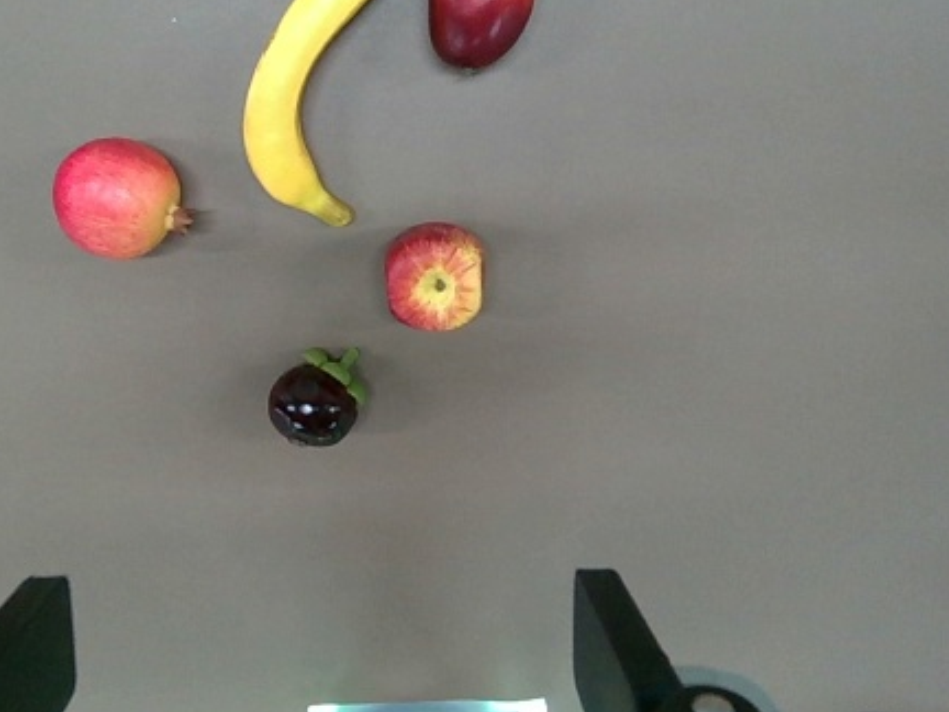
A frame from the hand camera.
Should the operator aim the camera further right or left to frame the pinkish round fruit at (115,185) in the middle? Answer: left
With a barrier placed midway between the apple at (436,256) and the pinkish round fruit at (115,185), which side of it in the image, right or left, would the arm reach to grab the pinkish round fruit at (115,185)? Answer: left
